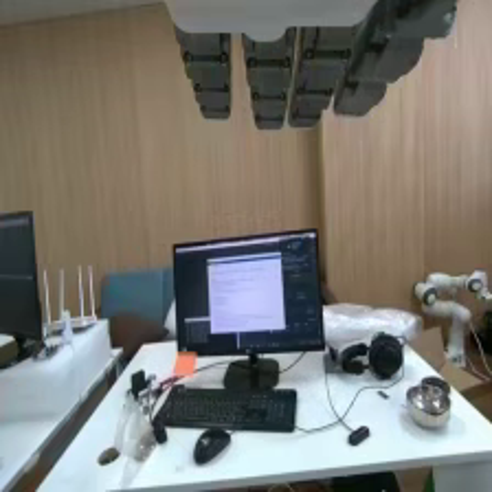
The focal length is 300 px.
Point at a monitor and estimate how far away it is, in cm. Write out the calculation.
Pixel: (249, 297)
Edges: (176, 316), (321, 306)
Span in pixels = sqrt((321 - 176)^2 + (316 - 306)^2) = 145 px
Actual span ≈ 53.7 cm
Distance from the camera = focal length * actual span / span in pixels = 300 * 53.7 / 145 = 111.1 cm
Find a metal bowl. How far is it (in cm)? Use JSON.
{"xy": [429, 405], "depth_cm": 82.9}
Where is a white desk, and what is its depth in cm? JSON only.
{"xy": [328, 444], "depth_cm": 80.3}
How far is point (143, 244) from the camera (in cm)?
284.7
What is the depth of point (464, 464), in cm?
75.2
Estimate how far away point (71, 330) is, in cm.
119.1
